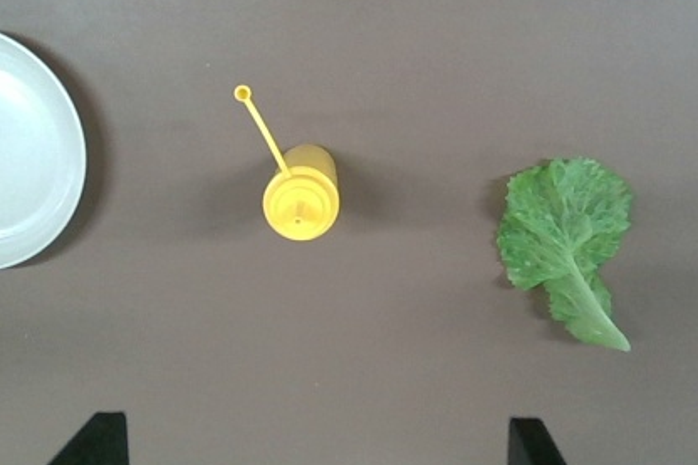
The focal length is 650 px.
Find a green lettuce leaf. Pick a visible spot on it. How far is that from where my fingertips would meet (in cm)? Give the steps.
Where the fingertips would meet: at (324, 432), depth ≈ 16.4 cm
Green lettuce leaf: at (566, 222), depth ≈ 53.8 cm
Forward = object depth - fingertip depth = 53.8 - 16.4 = 37.4 cm
Right of the fingertips ≈ 17.6 cm
Down from the fingertips ≈ -3.8 cm
Total distance = √(forward² + right² + down²) = √(37.4² + 17.6² + (-3.8)²) = 41.5 cm
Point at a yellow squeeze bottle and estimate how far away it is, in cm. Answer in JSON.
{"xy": [301, 202], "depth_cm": 39.5}
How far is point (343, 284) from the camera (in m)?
0.567
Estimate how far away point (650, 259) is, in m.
0.569
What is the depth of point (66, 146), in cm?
52.9
